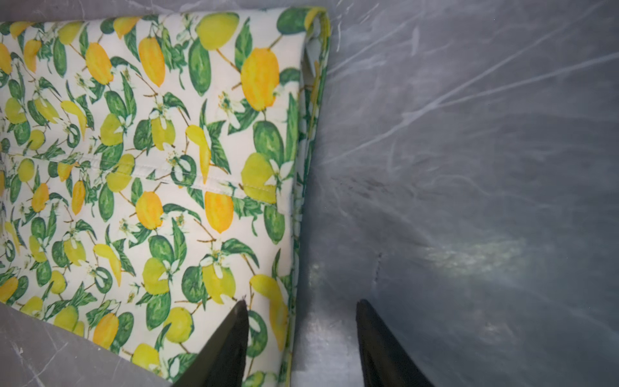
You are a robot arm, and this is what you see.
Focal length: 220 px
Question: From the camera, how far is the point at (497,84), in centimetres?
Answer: In this image, the depth of the point at (497,84) is roughly 8.4 centimetres.

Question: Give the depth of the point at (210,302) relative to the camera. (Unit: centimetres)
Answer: The camera sees the point at (210,302) at a depth of 12.5 centimetres.

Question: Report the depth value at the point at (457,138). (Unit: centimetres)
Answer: Measured from the camera, the point at (457,138) is 8.9 centimetres away.

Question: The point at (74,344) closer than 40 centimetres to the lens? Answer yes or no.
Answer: yes

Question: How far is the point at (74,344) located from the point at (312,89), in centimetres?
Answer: The distance of the point at (74,344) from the point at (312,89) is about 27.7 centimetres.

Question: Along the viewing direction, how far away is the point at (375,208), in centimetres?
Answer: The range from the camera to the point at (375,208) is 10.0 centimetres.

